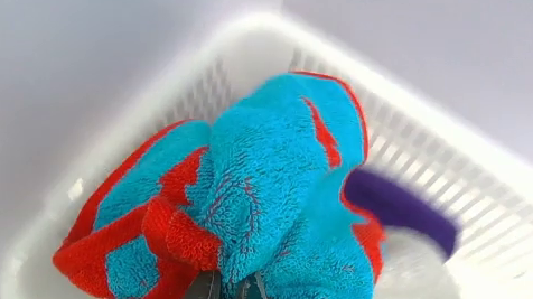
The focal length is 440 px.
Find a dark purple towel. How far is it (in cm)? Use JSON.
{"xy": [375, 194], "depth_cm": 32.6}
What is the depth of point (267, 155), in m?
0.139
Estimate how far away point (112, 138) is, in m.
0.271
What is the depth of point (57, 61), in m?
0.209
